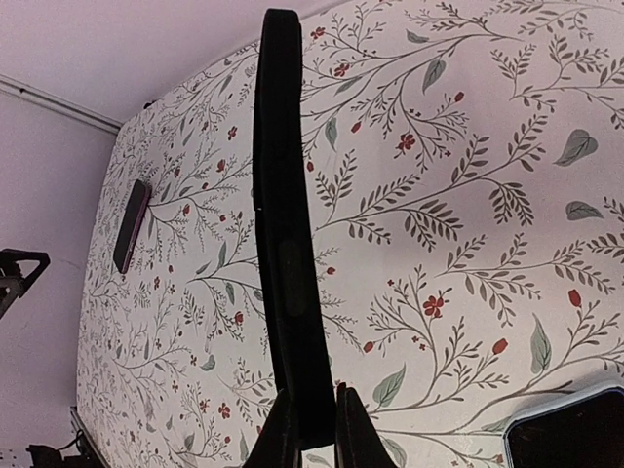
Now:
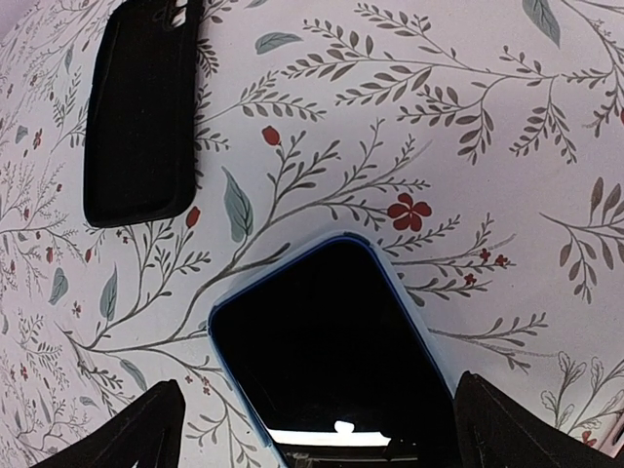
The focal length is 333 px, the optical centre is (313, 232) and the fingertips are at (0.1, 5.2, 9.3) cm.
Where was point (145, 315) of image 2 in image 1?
[428, 410]
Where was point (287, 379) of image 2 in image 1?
out of view
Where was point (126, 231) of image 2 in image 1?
[425, 340]
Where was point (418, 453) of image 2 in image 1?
out of view
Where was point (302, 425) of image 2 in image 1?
out of view
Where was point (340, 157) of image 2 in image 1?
[618, 326]
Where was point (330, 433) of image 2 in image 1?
out of view
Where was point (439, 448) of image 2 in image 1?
out of view
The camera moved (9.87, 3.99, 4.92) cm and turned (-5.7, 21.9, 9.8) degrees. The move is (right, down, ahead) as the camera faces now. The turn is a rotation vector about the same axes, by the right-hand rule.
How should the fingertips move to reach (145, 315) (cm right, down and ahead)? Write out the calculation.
In image 1: (428, 410)
Lens distortion: too large to triangulate
Depth by eye ≈ 14.9 cm
Right of the camera ≈ -8.5 cm
Down from the camera ≈ 4.2 cm
From the fingertips = (right, down, depth) − fingertips = (-8.5, 4.2, 14.9) − (0.1, 5.2, 9.3) = (-8.6, -1.0, 5.6) cm
Would closing now pinch that exact spot? no
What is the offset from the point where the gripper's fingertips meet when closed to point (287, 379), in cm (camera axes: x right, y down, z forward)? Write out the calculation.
In image 1: out of view, so can't triangulate
Depth by eye ≈ 11.1 cm
Right of the camera ≈ -0.9 cm
Down from the camera ≈ 5.3 cm
From the fingertips = (right, down, depth) − fingertips = (-0.9, 5.3, 11.1) − (0.1, 5.2, 9.3) = (-1.0, 0.1, 1.8) cm
Would closing now pinch that exact spot? no
